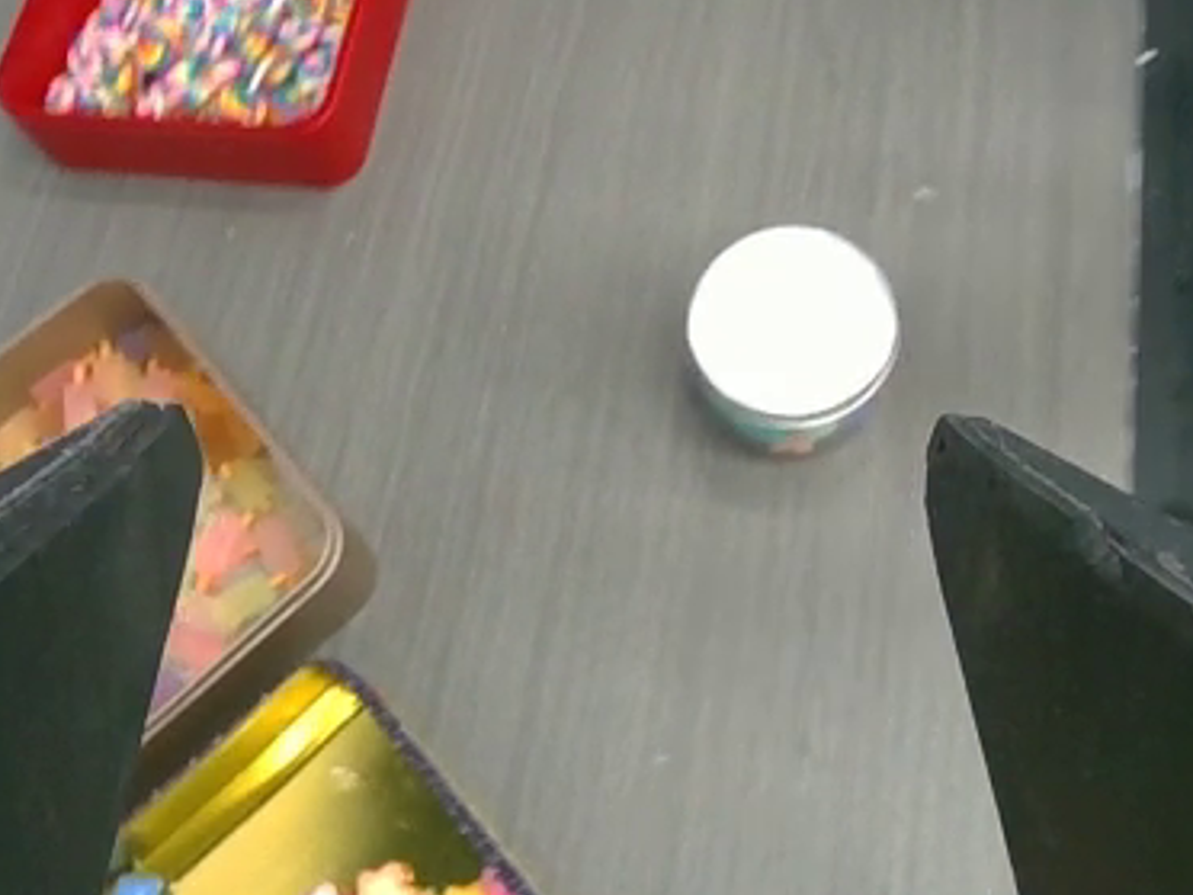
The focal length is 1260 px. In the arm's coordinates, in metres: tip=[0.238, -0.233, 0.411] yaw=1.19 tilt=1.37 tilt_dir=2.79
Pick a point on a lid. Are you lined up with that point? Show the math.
Lid: at (790, 315)
Spot straight below the gripper: (722, 791)
Gap right in the image ≈ 0.042 m
Gap up in the image ≈ 0.171 m
Image right, in the arm's axes = (cos(yaw), sin(yaw)) = (cos(1.19), sin(1.19)) = (0.372, 0.928)
Image up, in the arm's axes = (-sin(yaw), cos(yaw)) = (-0.928, 0.372)
Move = gap right * image right + gap up * image up = 0.042 * (0.372, 0.928) + 0.171 * (-0.928, 0.372) = (-0.143, 0.103) m
Goal = tip + move = (0.238, -0.233) + (-0.143, 0.103) = (0.095, -0.130) m
Length of the move = sqrt((-0.143)^2 + 0.103^2) = 0.176 m
Lined up (within 0.02 m)? 0.176 >= 0.02, so no
